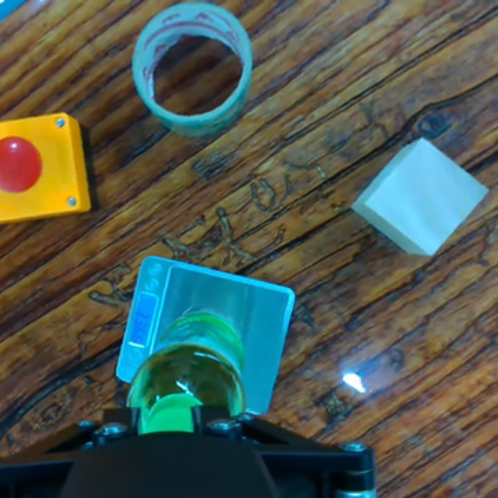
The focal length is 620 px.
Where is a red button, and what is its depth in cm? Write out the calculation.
Position in the image: (14, 157)
Edge pixels: (13, 137), (13, 191)
Apparent span = 191 − 137 = 54 px
Actual span ≈ 3.8 cm
Distance = focal length × actual span ÷ apparent span = 620 × 3.8 ÷ 54 = 43.6 cm
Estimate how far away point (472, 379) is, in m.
0.493
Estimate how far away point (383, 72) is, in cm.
49.3
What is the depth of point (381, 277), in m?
0.498
